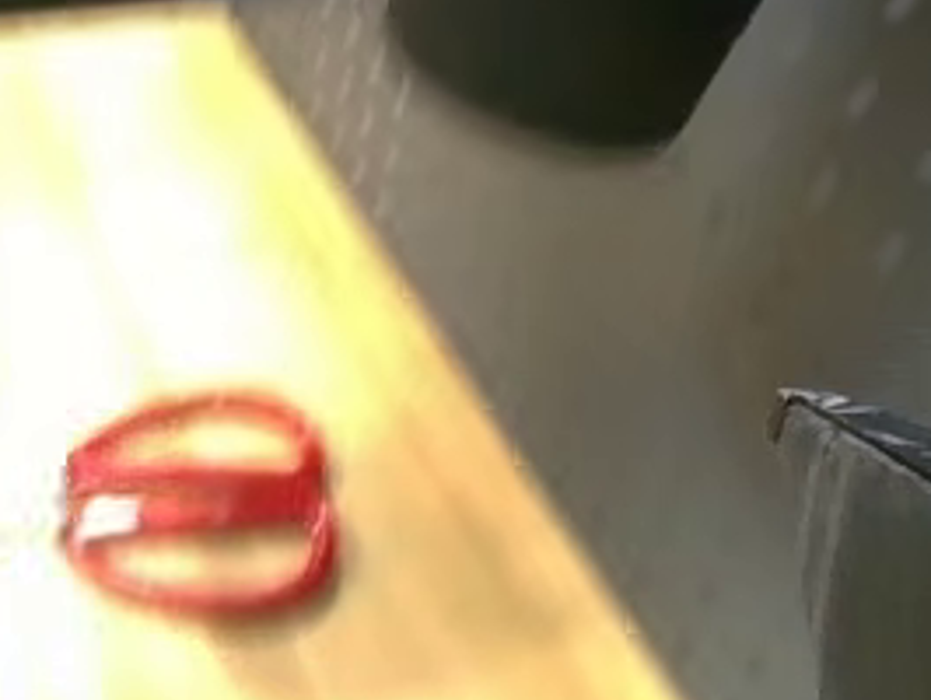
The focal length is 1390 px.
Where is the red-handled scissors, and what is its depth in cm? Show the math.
Pixel: (131, 495)
Edges: (64, 504), (330, 504)
Span in pixels = 330 − 64 = 266 px
Physical span ≈ 8.3 cm
Distance from the camera = focal length × physical span ÷ span in pixels = 1390 × 8.3 ÷ 266 = 43.4 cm
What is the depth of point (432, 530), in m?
0.44
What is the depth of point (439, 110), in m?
0.48
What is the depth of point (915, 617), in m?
0.10
